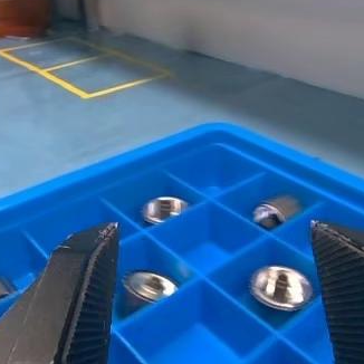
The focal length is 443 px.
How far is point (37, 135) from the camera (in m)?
0.518
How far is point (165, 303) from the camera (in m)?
0.228
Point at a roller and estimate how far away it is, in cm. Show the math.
Location: (279, 286)
Opposite edges: (250, 288), (310, 288)
Size in pixels = 310 - 250 = 60 px
True size ≈ 3.3 cm
Depth = focal length × true size / size in pixels = 443 × 3.3 / 60 = 24.4 cm
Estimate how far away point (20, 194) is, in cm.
26.7
